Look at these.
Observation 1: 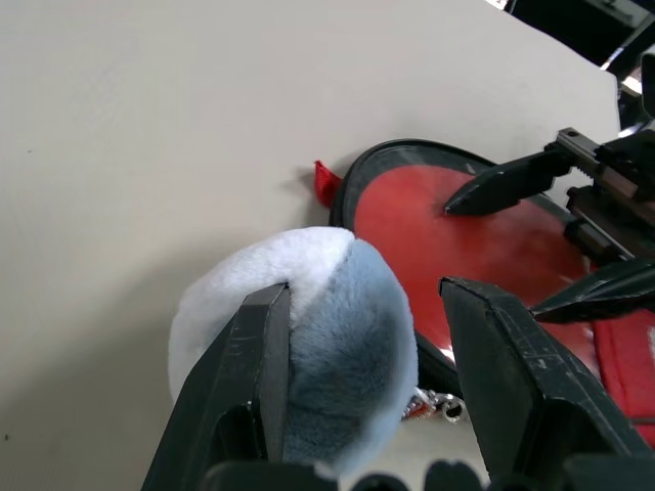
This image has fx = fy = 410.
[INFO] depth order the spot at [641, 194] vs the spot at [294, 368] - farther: The spot at [641, 194]
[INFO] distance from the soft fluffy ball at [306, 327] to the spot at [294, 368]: 1.0 cm
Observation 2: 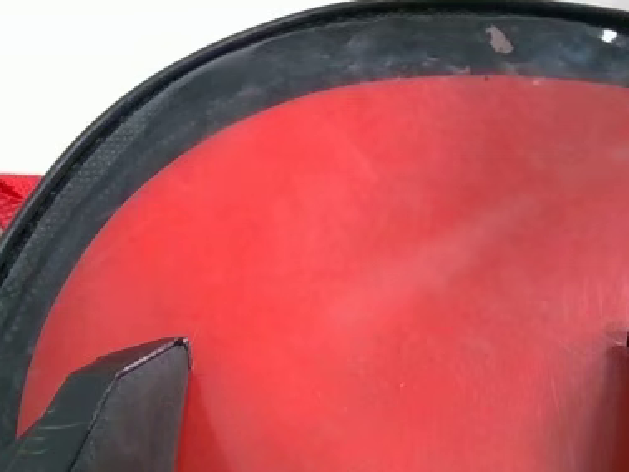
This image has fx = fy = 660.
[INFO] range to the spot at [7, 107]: 16.3 cm
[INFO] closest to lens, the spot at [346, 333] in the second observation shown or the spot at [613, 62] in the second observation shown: The spot at [346, 333] in the second observation shown
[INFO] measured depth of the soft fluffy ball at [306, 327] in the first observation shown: 9.8 cm
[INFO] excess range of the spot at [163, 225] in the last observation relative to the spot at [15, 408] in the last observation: 2.1 cm
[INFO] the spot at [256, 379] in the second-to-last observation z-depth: 6.5 cm
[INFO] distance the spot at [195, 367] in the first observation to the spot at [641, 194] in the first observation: 20.1 cm
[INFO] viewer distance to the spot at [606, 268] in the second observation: 11.2 cm
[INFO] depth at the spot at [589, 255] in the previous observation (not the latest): 20.9 cm
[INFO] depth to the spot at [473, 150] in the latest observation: 12.9 cm
